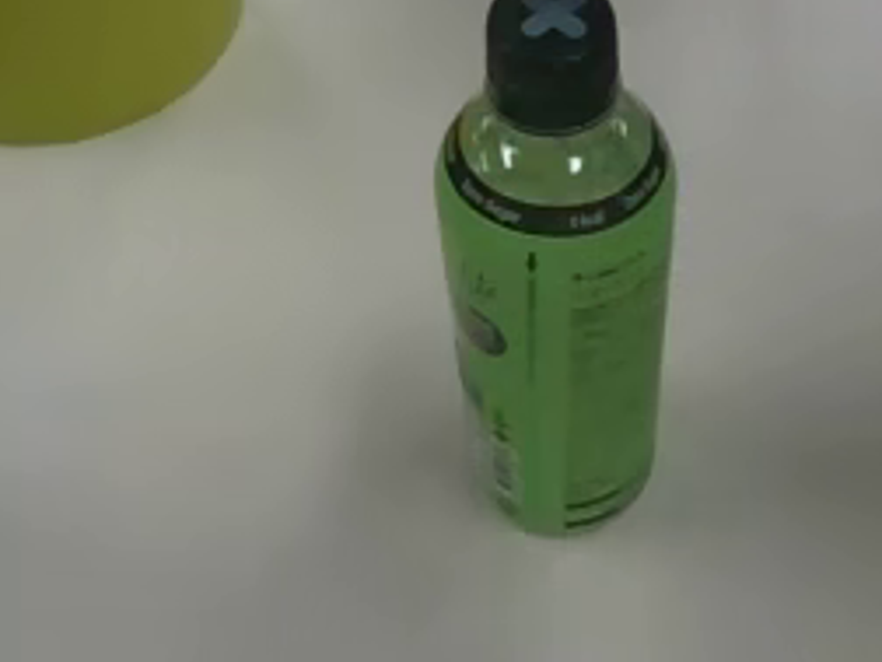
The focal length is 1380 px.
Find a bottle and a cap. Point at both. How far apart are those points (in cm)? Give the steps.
Bottle: pixel (551, 204), depth ~ 33.2 cm
Cap: pixel (540, 50), depth ~ 30.5 cm
Difference in the image plane ~ 3.0 cm
Depth difference = 33.2 - 30.5 = 2.7 cm
Total distance = sqrt(difference in the image plane**2 + depth difference**2) = sqrt(3.0**2 + 2.7**2) = 4.0 cm
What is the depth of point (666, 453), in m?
0.49
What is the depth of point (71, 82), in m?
0.53
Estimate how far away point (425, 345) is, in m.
0.51
